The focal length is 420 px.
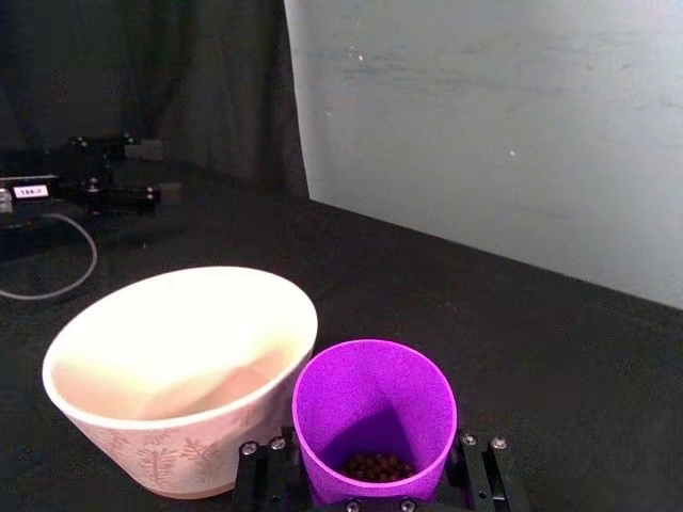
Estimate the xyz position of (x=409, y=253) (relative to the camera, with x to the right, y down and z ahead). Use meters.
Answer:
(0.074, -0.004, 0.457)

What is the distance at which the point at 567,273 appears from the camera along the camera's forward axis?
2.310 ft

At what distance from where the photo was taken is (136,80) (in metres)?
0.787

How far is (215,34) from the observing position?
0.818 meters

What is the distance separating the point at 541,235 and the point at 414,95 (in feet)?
1.100

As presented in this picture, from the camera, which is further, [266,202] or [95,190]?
[266,202]

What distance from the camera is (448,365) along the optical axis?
1.020ft

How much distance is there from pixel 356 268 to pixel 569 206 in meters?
0.427

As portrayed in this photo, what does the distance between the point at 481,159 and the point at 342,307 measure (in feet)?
1.568

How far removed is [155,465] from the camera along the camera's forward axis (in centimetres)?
17.7

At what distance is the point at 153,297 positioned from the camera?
26.4cm

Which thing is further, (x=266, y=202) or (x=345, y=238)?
(x=266, y=202)

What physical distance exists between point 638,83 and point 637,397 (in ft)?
1.538

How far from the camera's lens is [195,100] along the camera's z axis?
0.857 m

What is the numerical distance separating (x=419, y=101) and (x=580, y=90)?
0.262 m

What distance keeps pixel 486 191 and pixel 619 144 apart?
21.0 centimetres

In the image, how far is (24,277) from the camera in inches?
16.73

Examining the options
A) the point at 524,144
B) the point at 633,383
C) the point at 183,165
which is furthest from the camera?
the point at 183,165

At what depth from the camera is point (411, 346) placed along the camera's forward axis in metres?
0.330

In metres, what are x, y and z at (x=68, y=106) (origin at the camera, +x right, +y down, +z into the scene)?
(-0.487, -0.270, 0.745)

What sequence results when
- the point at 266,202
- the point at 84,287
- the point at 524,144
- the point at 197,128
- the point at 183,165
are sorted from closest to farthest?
the point at 84,287 → the point at 266,202 → the point at 524,144 → the point at 183,165 → the point at 197,128

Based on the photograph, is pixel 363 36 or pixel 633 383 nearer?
pixel 633 383

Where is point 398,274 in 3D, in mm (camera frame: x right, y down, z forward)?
(58, 18, 420)
